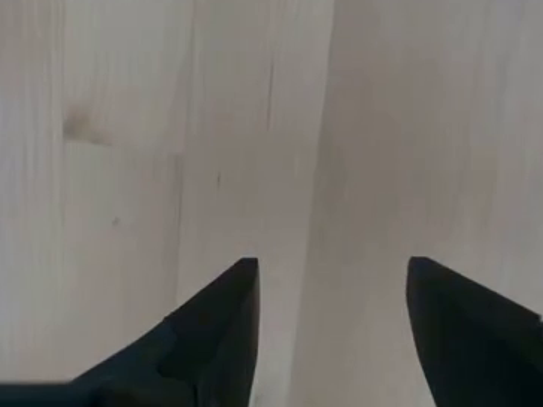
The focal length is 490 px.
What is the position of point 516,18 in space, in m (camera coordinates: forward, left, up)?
(0.142, -0.074, 0.056)

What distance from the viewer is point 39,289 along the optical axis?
192mm

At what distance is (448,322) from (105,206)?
0.441ft

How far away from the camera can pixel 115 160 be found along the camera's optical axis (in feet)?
0.572

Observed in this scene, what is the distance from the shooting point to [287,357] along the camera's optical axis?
0.586 feet

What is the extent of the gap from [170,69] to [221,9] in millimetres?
26

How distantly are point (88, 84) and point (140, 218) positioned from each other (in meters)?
0.051

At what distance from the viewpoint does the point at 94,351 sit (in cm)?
19.3

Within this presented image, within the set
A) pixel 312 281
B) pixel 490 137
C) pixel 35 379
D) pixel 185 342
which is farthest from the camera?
pixel 35 379

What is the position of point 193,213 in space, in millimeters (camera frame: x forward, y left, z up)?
(173, 28, -4)

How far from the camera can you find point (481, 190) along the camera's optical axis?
0.154 meters

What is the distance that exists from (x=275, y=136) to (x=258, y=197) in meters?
0.022

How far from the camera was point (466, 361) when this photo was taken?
0.256 ft

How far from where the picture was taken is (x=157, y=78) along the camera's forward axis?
0.542 feet

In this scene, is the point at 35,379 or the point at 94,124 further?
the point at 35,379

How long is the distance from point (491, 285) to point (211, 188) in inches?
3.98

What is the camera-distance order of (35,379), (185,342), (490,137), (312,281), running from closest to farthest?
(185,342) < (490,137) < (312,281) < (35,379)

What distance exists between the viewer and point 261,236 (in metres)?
0.171

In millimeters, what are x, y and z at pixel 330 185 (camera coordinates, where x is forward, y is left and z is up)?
(163, -20, 6)

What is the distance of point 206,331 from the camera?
7.2 centimetres

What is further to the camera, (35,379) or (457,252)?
(35,379)

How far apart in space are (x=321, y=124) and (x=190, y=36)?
2.08 inches

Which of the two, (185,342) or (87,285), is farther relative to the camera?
(87,285)
